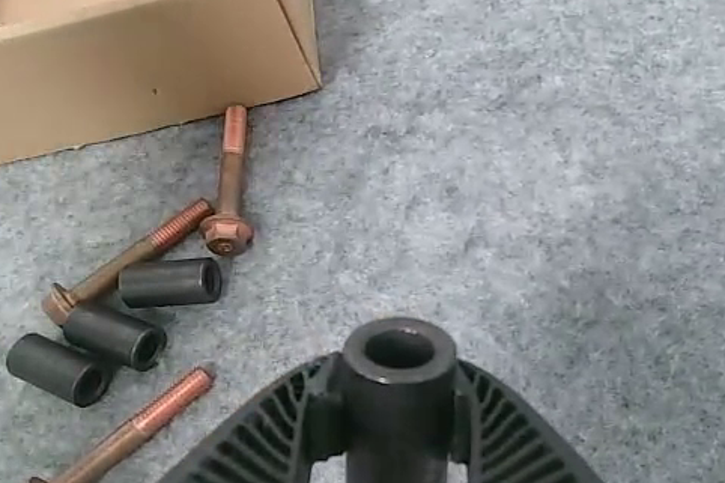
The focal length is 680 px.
If the long bolt at 227,232 were pushed directly away from the centre of the photo, which way would it move in the image, right or left? -> left
Which edge should a side-to-side scan start from, left or right, if the long bolt at 227,232 is meant to come after the smooth black cylindrical sleeve at 63,372? -> left
